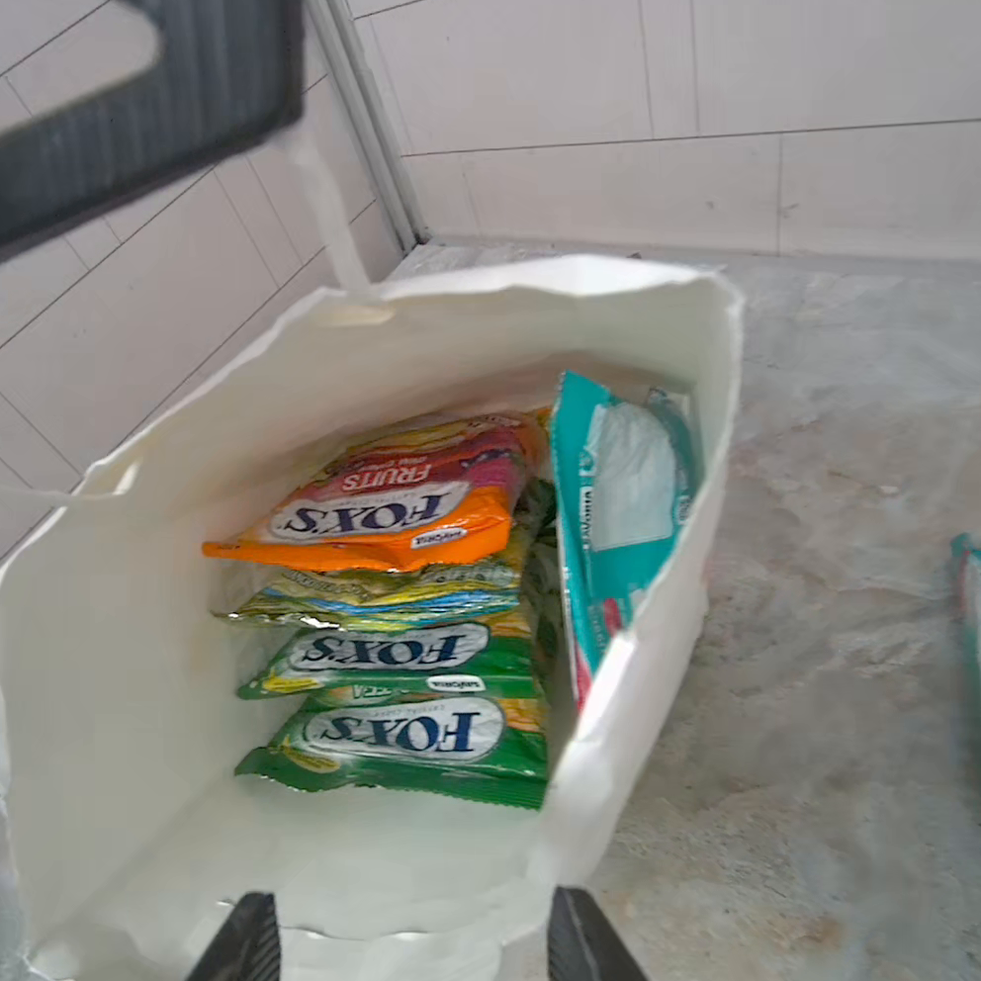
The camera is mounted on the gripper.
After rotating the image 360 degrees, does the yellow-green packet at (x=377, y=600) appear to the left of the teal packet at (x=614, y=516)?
yes
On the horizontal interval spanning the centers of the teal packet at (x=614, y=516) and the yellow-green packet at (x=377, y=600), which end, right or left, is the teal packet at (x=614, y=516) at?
right
